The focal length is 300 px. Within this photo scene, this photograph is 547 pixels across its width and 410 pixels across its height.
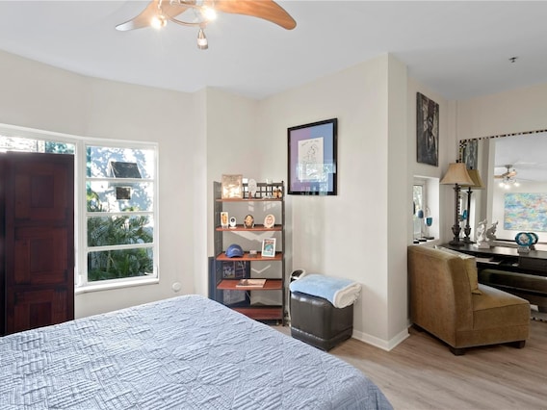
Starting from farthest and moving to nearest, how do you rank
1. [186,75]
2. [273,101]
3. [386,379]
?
[273,101]
[186,75]
[386,379]

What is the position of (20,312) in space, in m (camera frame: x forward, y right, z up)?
(2.60, -2.11, -0.90)

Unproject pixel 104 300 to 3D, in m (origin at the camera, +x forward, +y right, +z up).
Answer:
(3.20, -1.76, -1.00)

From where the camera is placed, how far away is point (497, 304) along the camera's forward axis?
2486mm

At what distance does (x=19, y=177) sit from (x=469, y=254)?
4.47 m

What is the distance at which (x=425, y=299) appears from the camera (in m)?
2.76

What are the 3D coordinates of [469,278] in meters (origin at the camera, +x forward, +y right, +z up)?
(2.51, 1.68, -0.63)

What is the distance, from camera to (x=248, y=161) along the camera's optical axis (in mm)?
3794

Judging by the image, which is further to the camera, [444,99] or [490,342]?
[444,99]

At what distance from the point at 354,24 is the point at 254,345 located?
218 cm

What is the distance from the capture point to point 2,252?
2531 millimetres

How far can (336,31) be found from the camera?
7.22 feet

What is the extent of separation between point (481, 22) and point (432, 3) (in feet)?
1.64

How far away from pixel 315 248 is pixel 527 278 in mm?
2279

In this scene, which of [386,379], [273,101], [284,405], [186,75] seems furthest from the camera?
[273,101]

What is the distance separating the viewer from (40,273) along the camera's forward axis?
8.82 feet

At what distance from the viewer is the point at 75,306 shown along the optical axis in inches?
120

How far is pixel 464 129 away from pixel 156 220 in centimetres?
395

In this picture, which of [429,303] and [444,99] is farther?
[444,99]

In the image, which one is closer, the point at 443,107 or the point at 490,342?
the point at 490,342

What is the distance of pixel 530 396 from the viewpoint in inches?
75.8

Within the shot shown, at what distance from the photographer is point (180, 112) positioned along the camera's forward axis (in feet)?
11.8

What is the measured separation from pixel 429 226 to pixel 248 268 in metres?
2.28
